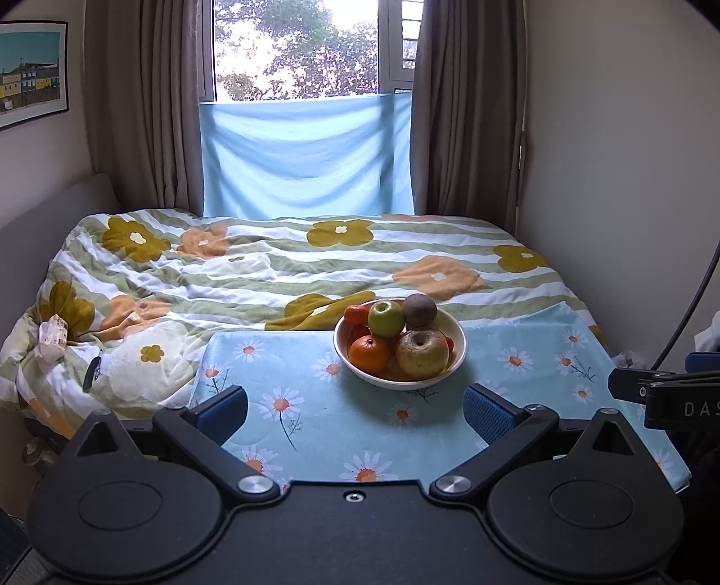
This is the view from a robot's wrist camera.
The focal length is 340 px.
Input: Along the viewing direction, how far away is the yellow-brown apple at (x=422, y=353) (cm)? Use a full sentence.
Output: In this image, the depth of the yellow-brown apple at (x=422, y=353) is roughly 42.4 centimeters.
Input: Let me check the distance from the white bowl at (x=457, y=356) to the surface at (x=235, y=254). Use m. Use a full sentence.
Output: From the white bowl at (x=457, y=356) to the surface at (x=235, y=254) it is 0.993 meters.
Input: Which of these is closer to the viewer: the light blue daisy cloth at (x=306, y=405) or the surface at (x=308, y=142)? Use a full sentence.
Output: In the comparison between the light blue daisy cloth at (x=306, y=405) and the surface at (x=308, y=142), the closer to the camera is the light blue daisy cloth at (x=306, y=405).
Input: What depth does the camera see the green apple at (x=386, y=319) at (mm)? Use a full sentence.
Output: From the lens, the green apple at (x=386, y=319) is about 463 millimeters away.
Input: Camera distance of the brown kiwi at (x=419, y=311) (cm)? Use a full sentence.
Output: The depth of the brown kiwi at (x=419, y=311) is 46.0 centimeters.
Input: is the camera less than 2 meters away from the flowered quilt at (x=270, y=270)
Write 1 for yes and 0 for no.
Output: 1
